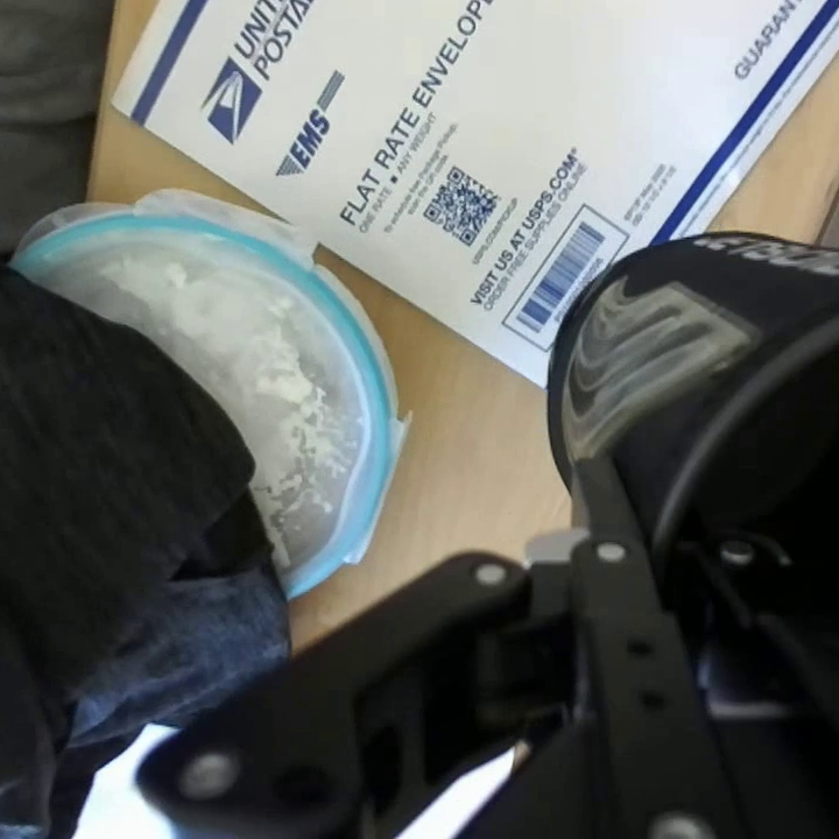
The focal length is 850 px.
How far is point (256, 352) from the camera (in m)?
0.319
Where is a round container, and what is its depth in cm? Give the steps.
Pixel: (192, 269)
Endpoints: (122, 206), (378, 512)
Size in pixels = √((378 - 122)² + (512 - 206)²) = 399 px
Real size ≈ 14.3 cm
Distance from the camera = focal length · real size / size in pixels = 850 · 14.3 / 399 = 30.5 cm
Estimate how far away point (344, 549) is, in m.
0.335
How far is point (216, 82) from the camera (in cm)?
35.3
